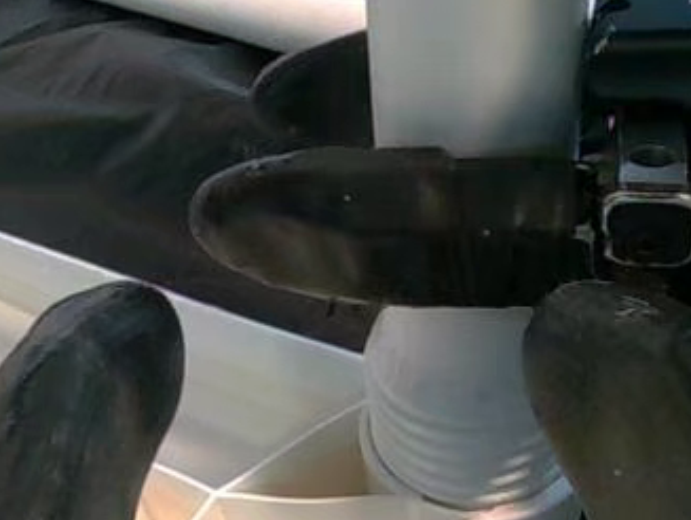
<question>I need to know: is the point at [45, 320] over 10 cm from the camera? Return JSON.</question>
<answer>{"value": false}</answer>
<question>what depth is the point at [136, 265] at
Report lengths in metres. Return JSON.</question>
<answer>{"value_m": 0.280}</answer>
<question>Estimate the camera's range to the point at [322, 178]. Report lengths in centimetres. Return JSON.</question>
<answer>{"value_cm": 13.7}</answer>
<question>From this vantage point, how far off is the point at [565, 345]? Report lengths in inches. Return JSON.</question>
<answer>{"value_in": 3.9}</answer>
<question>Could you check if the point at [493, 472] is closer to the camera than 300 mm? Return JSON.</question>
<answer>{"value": true}</answer>
